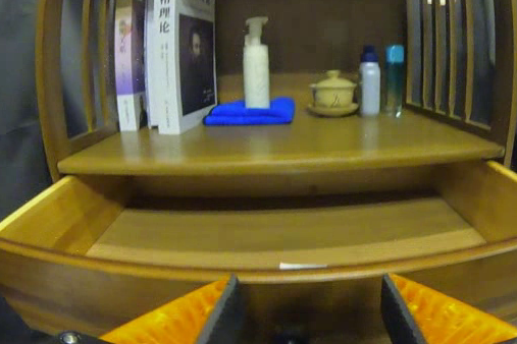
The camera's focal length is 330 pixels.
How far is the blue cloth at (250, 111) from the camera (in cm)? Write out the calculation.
Physical size ≈ 13.2 cm
Edges: (210, 112), (293, 110)
Size in the image = √((293 − 210)² + (112 − 110)²) = 83 px
Distance from the camera = focal length × physical size ÷ size in the image = 330 × 13.2 ÷ 83 = 52.5 cm
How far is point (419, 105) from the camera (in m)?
0.603
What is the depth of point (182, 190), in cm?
48.3
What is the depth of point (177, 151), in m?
0.370
